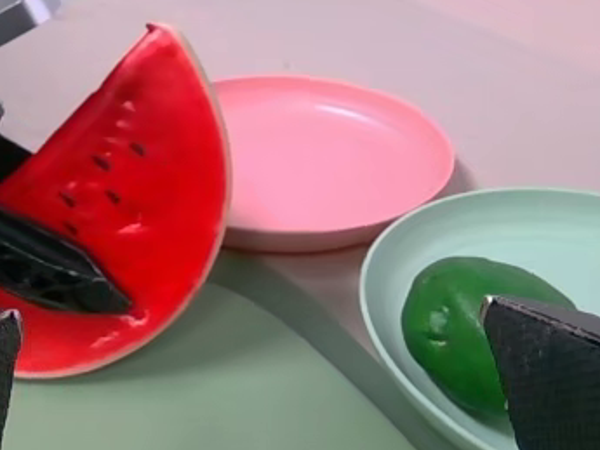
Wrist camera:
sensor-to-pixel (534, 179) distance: 42.1 cm.
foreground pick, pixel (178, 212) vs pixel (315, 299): Pixel (178, 212).
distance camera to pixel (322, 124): 45.5 cm.
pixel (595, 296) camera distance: 32.0 cm.
